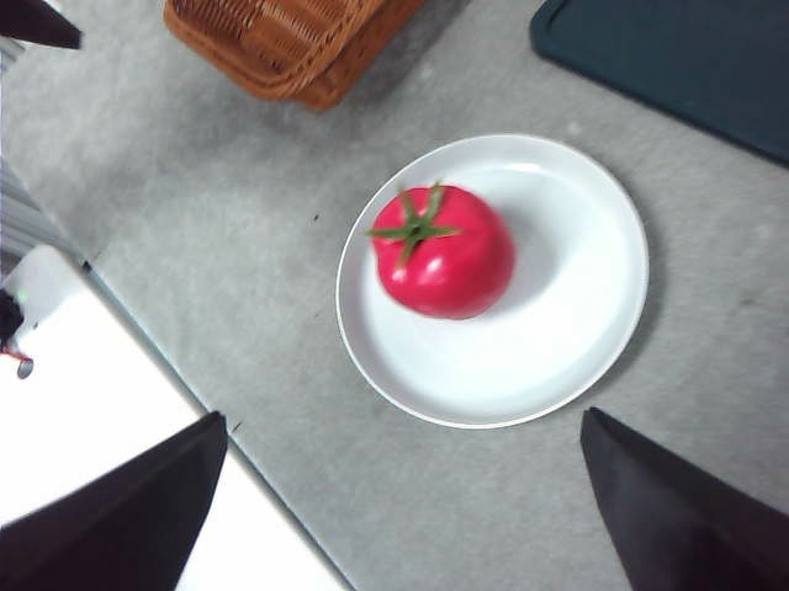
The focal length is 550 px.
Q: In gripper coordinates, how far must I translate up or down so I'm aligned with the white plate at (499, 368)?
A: Down 8.5 cm
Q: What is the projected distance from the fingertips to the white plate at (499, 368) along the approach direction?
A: 18.0 cm
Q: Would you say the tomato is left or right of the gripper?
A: Right
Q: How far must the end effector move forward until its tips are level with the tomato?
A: 17.5 cm
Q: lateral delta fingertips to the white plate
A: Right 5.5 cm
